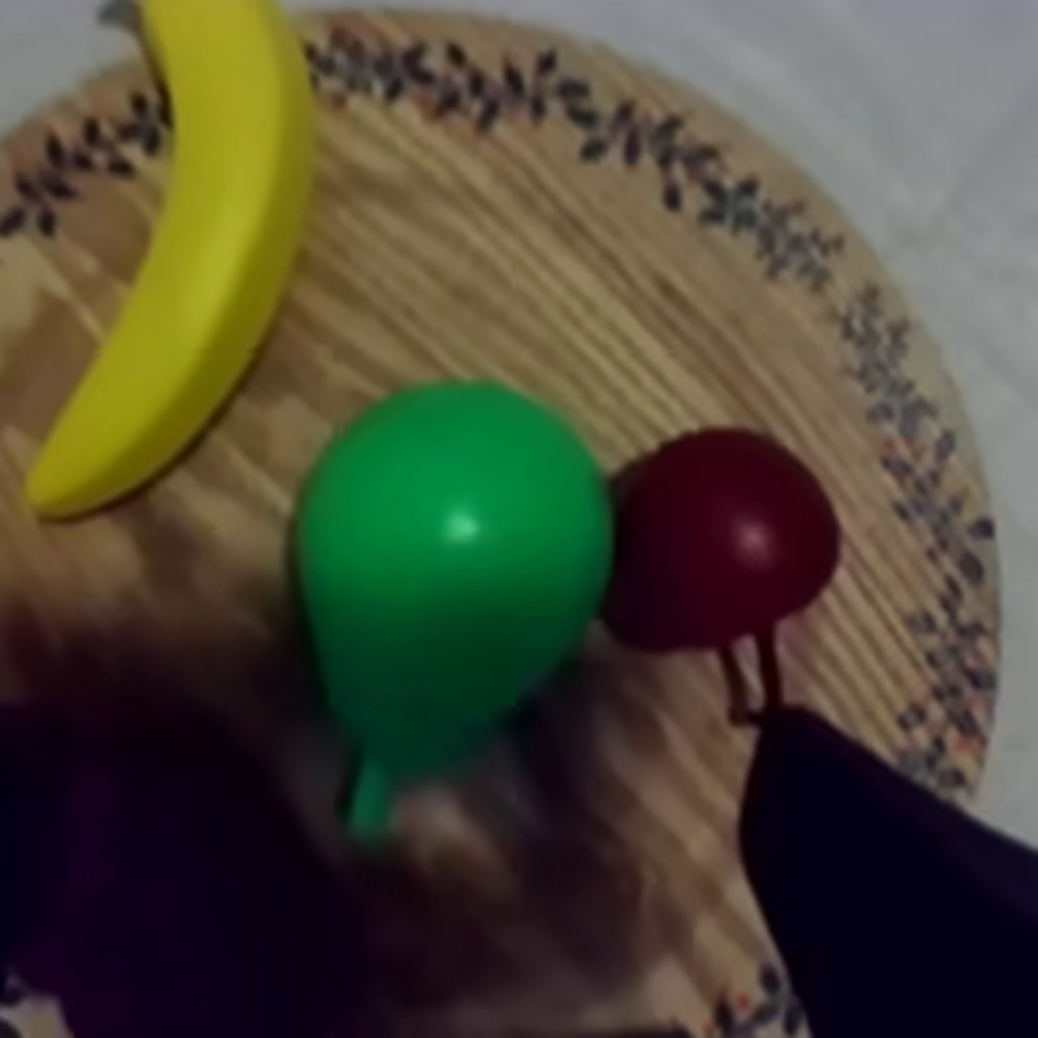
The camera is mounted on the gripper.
If this photo were flipped top to bottom, would the pear seen at (451, 564) appear to the right or left of the small red fruit seen at (724, 539)? Answer: left
If the gripper were directly over the small red fruit seen at (724, 539) but should be over the pear seen at (451, 564), which way should it shift to correct the error, right or left? Answer: left
